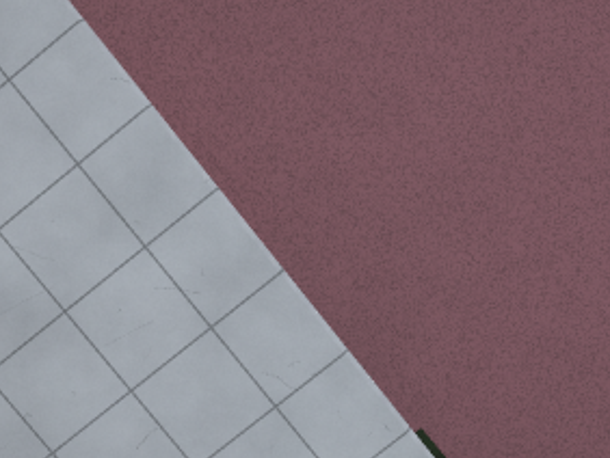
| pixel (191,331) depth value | 251 mm |
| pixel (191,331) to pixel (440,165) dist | 788 mm |
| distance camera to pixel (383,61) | 974 mm |
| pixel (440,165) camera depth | 988 mm |
